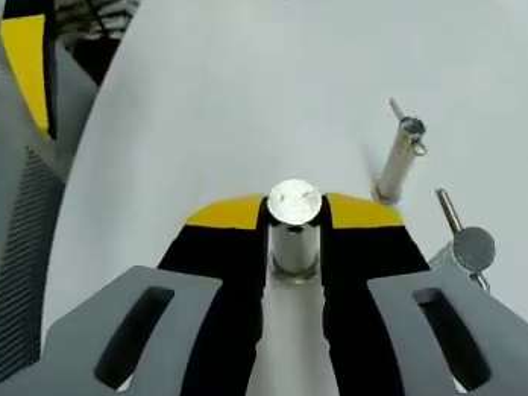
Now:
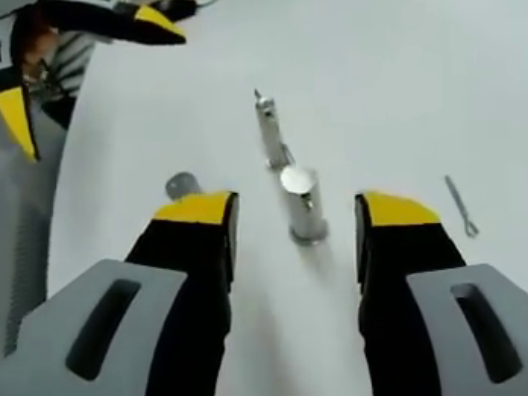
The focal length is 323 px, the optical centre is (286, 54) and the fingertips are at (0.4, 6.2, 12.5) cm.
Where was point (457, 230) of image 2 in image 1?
out of view
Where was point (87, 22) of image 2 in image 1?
out of view
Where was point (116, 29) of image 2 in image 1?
out of view
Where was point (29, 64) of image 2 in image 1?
out of view
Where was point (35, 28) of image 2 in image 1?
out of view
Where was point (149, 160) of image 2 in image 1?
[190, 139]
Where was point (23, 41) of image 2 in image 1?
out of view
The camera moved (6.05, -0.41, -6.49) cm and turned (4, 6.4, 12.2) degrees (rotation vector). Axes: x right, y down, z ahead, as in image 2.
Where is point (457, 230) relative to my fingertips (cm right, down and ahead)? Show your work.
Match in image 1: out of view, so can't triangulate
Estimated depth ~ 16.5 cm
Right of the camera ~ 11.1 cm
Down from the camera ~ 11.5 cm
Offset = (right, down, depth) - fingertips = (11.1, 11.5, 16.5) - (0.4, 6.2, 12.5) = (10.7, 5.3, 4.0) cm
Between the fingers? no
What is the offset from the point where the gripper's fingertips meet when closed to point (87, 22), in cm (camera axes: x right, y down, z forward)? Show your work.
Match in image 1: out of view, so can't triangulate
Estimated depth ~ 23.4 cm
Right of the camera ~ -16.8 cm
Down from the camera ~ -2.7 cm
Offset = (right, down, depth) - fingertips = (-16.8, -2.7, 23.4) - (0.4, 6.2, 12.5) = (-17.2, -8.9, 10.9) cm
Between the fingers? no
